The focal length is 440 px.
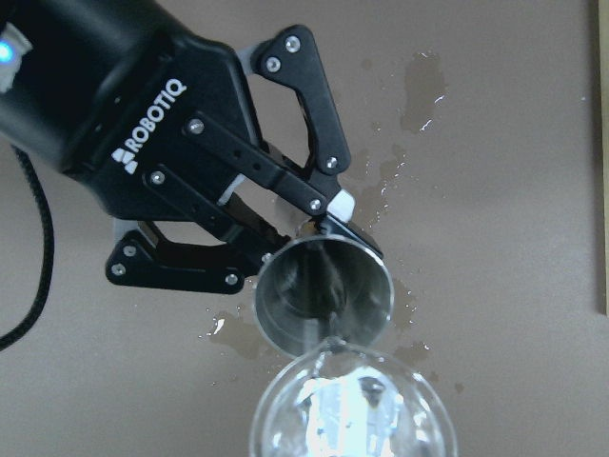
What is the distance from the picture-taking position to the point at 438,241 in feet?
1.157

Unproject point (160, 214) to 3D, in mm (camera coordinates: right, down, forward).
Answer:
(-58, -5, 177)

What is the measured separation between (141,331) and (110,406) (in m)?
0.077

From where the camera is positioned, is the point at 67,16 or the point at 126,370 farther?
the point at 126,370

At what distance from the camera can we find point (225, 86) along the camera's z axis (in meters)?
0.160

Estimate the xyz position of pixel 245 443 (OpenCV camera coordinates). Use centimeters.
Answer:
(-5.3, 19.0, 38.7)

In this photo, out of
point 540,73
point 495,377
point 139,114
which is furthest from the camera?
point 495,377

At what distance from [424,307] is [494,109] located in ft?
0.540

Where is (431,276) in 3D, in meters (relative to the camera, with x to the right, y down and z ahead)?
(0.102, 0.040, 0.356)

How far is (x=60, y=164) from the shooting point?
156 mm

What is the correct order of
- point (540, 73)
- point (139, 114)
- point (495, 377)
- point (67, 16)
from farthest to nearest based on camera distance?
point (495, 377)
point (540, 73)
point (139, 114)
point (67, 16)

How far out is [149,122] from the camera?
6.39 inches

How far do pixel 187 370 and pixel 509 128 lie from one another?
0.332 metres

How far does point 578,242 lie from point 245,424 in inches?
12.35

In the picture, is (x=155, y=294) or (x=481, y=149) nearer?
(x=481, y=149)

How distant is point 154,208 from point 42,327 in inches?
11.54

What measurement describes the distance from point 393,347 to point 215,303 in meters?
0.154

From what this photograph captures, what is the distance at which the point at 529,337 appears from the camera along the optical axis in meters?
0.355

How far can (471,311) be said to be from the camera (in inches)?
14.06

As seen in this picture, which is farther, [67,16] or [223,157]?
[223,157]

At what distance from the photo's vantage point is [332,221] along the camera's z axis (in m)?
0.184

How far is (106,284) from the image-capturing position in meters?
0.381

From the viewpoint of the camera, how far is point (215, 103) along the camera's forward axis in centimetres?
16.2
